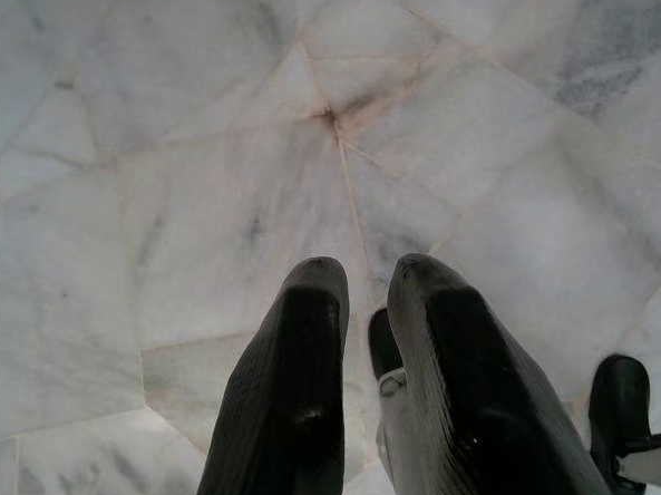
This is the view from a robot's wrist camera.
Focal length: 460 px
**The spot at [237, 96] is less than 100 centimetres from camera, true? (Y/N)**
Y

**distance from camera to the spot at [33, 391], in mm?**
741 millimetres

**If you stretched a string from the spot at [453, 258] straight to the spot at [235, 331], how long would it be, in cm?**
35.5 centimetres

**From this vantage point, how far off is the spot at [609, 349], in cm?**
64.0 centimetres

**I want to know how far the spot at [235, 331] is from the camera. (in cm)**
71.3 centimetres

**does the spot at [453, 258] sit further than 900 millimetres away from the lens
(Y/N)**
N

